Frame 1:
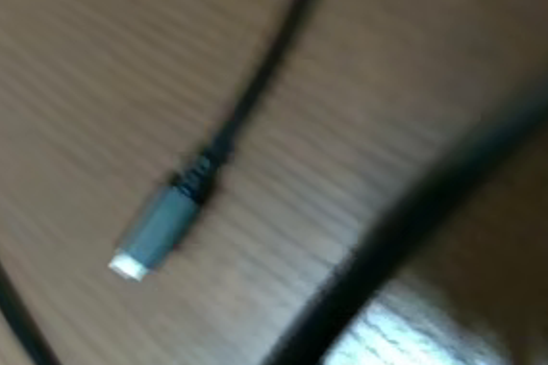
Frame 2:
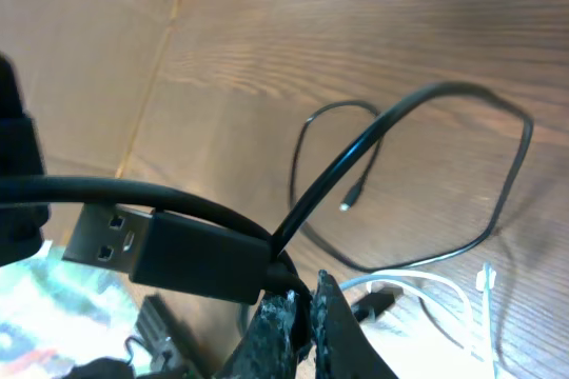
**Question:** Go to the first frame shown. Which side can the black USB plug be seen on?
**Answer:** left

